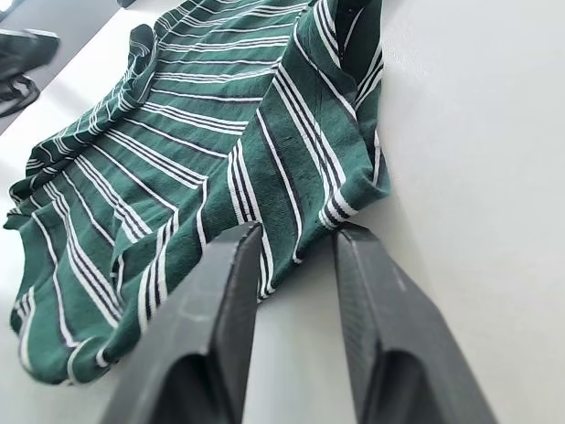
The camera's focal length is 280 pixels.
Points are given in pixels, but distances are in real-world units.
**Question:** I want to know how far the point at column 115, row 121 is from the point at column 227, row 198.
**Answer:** Somewhere around 25.1 centimetres.

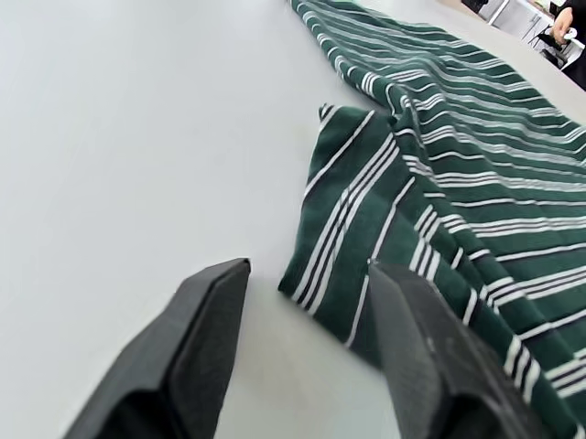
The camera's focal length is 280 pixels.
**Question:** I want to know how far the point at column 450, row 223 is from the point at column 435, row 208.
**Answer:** Somewhere around 1.1 centimetres.

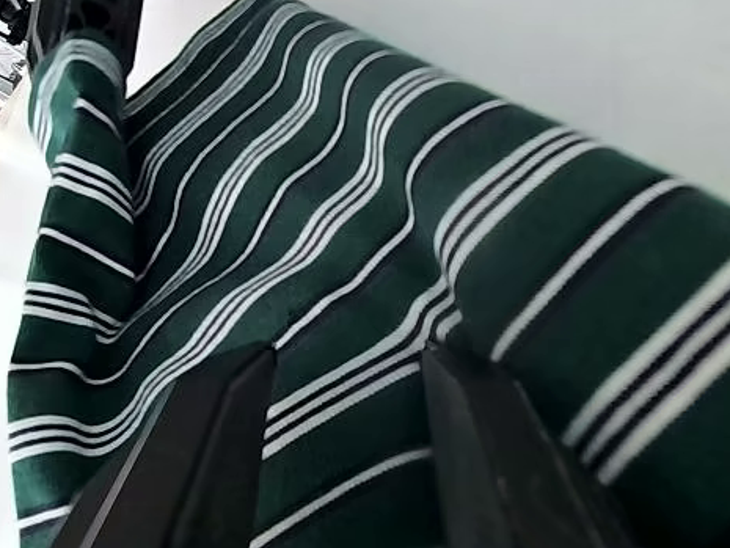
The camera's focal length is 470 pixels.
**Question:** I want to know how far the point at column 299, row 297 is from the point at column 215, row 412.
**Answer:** Somewhere around 6.1 centimetres.

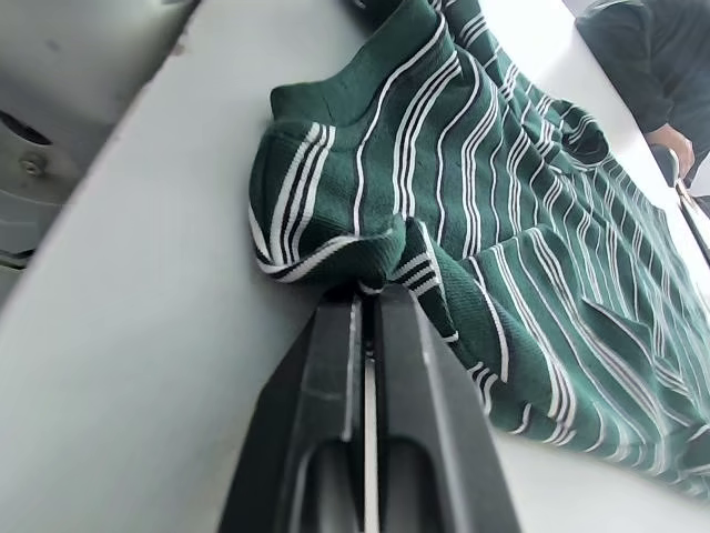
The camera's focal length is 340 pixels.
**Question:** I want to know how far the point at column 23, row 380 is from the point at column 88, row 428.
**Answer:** Somewhere around 1.5 centimetres.

